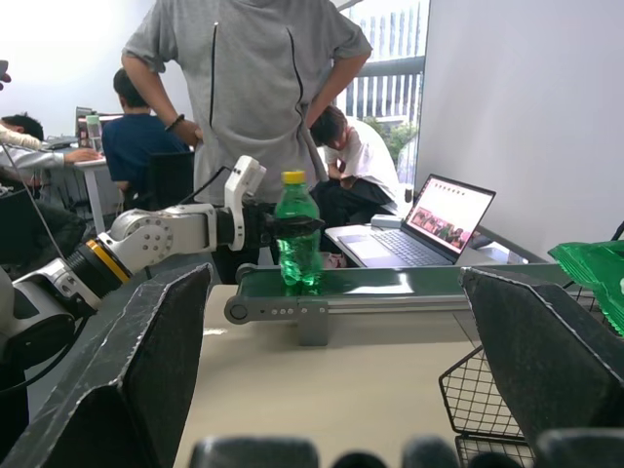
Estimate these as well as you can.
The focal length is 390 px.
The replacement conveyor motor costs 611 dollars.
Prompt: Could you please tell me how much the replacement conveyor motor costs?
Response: 611 dollars

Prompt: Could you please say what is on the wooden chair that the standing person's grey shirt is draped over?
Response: The grey shirt isn't draped over a chair; the standing person is wearing it.

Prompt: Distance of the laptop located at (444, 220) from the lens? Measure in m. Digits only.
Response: 1.141

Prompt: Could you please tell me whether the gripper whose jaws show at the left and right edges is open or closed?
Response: The gripper is open, with its two dark jaws spread wide apart.

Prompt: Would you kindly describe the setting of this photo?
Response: It is an indoor room, like an office or lab, with people sitting at the back near a window.

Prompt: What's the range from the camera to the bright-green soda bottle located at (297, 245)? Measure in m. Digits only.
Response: 0.524

